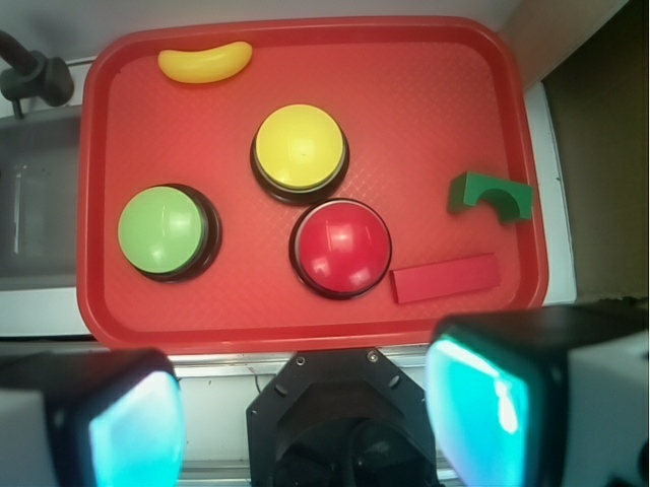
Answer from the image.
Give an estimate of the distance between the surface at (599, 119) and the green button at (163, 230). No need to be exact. Straight line: 373 mm.
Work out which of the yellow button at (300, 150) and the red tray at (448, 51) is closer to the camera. The yellow button.
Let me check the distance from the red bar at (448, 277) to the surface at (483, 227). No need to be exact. Looks like 61 mm.
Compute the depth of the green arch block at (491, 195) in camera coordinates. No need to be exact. It's 290 mm away.
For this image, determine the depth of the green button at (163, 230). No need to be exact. It's about 252 mm away.
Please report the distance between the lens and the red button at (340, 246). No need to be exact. Approximately 267 mm.
